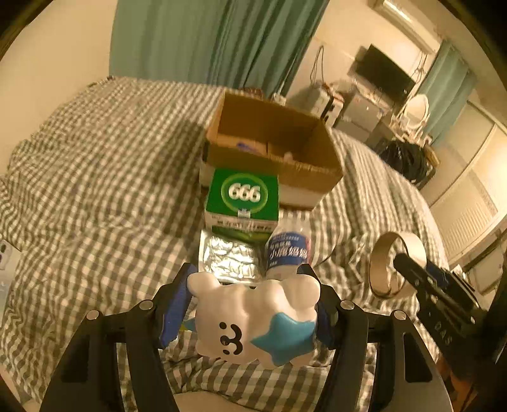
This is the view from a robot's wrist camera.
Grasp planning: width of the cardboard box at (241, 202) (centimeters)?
approximately 9.0 cm
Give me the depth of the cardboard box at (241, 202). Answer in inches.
approximately 9.5 in
